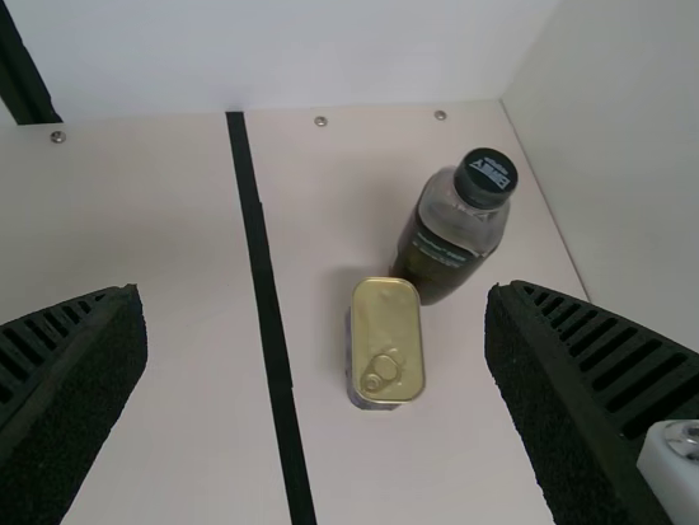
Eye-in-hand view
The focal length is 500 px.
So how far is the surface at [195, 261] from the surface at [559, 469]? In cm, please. Looks like 40.3 centimeters.
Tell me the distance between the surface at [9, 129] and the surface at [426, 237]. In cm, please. Approximately 40.7 centimeters.
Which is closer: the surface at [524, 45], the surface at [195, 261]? The surface at [195, 261] is the nearer one.
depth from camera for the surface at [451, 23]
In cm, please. 48.5 centimeters.
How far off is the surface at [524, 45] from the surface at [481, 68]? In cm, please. That's roughly 4.9 centimeters.
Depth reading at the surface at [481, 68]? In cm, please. Roughly 54.9 centimeters from the viewpoint.
